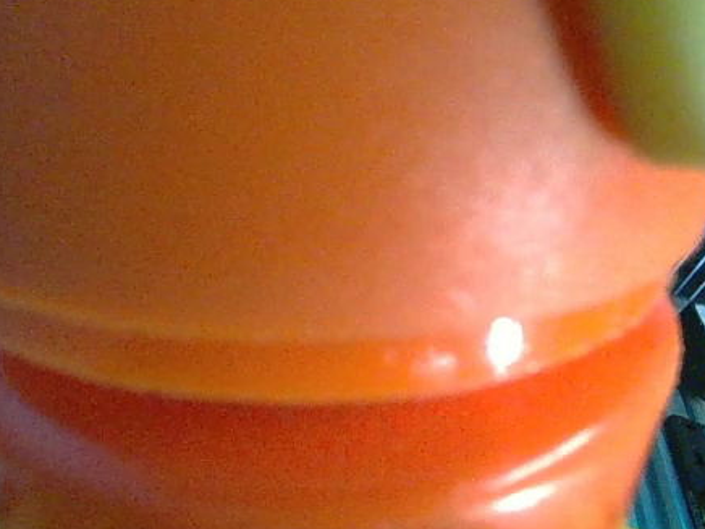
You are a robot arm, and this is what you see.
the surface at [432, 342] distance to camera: 0.044 m
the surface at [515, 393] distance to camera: 0.049 m
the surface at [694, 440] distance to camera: 0.514 m
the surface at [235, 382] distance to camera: 0.044 m
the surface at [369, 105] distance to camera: 0.038 m
